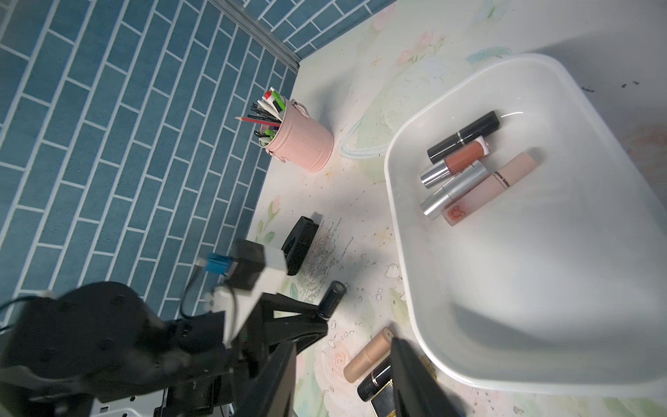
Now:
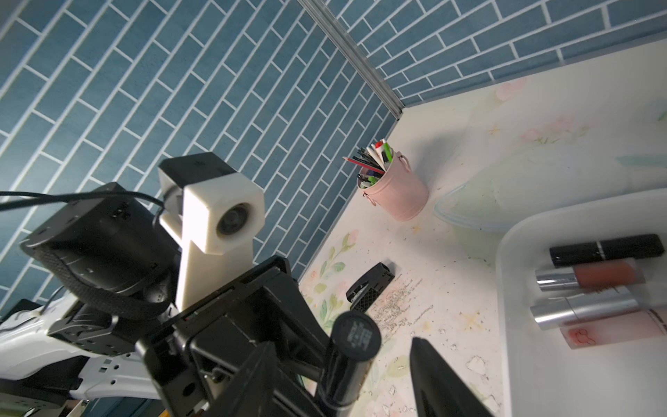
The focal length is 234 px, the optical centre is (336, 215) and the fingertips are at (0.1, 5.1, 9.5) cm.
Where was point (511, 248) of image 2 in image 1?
[397, 157]
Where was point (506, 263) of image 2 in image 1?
[394, 172]
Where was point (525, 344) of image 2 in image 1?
[421, 237]
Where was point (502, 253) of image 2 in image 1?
[389, 163]
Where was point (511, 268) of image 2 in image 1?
[400, 176]
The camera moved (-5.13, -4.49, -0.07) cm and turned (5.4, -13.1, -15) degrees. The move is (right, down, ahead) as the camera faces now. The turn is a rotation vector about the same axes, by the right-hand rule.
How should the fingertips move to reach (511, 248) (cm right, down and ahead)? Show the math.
Match in image 1: (397, 157)
Lens distortion: small, but non-square pixels can throw off triangulation
Estimated depth ≈ 26.8 cm
Right of the camera ≈ 20.1 cm
Down from the camera ≈ 3.4 cm
Offset = (right, down, depth) - fingertips = (20.1, 3.4, 26.8) - (0.1, 5.1, 9.5) = (20.0, -1.7, 17.3) cm
Between the fingers? no
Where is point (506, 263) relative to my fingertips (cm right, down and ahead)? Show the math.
Match in image 1: (394, 172)
Lens distortion: small, but non-square pixels can throw off triangulation
Estimated depth ≈ 26.3 cm
Right of the camera ≈ 19.1 cm
Down from the camera ≈ 5.0 cm
Offset = (right, down, depth) - fingertips = (19.1, 5.0, 26.3) - (0.1, 5.1, 9.5) = (19.0, -0.1, 16.8) cm
Between the fingers? no
